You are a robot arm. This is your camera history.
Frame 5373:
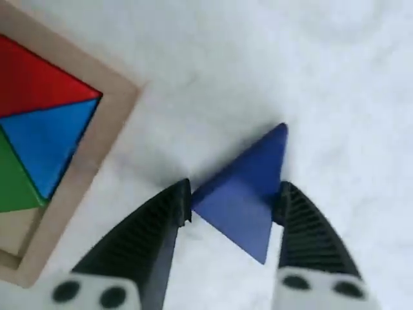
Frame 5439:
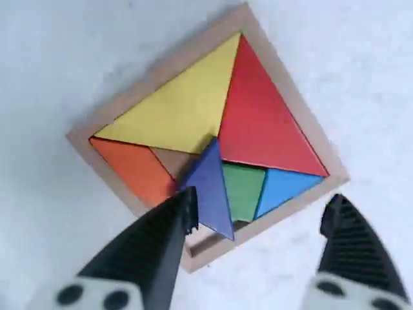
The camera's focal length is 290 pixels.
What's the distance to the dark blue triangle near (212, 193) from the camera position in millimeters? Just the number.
161
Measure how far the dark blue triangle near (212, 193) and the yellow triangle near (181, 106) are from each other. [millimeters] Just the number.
51
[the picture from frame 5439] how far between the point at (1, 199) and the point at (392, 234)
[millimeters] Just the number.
250
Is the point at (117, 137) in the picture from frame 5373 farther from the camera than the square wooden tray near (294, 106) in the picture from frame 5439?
No
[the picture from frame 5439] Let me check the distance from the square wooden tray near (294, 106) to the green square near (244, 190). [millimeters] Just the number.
55
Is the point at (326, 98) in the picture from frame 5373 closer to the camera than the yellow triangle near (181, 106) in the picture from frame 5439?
Yes
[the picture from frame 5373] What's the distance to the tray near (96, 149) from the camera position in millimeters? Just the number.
101
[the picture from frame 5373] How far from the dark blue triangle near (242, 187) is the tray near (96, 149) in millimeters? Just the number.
54
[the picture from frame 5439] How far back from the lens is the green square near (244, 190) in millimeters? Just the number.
170
